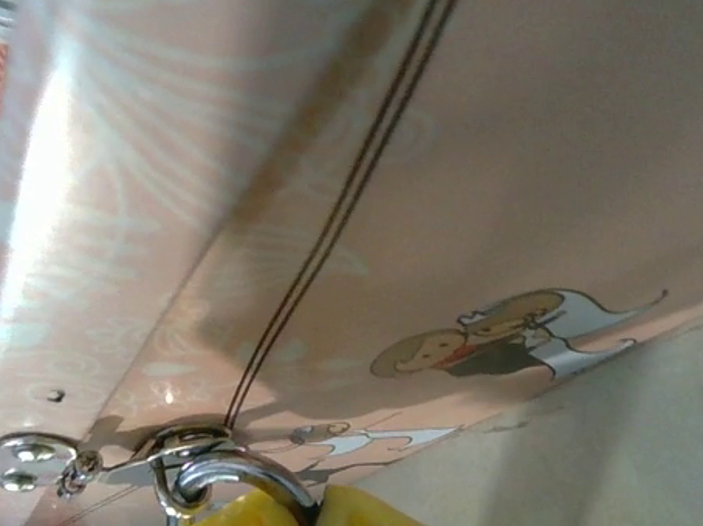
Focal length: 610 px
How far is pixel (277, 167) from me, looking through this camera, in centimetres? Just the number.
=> 5.0
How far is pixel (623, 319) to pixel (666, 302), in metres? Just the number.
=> 0.006
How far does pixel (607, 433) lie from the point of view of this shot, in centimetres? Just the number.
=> 9.4
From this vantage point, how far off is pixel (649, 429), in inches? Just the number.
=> 3.5
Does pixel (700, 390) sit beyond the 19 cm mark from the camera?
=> nope
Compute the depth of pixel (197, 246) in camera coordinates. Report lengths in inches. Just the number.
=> 2.1
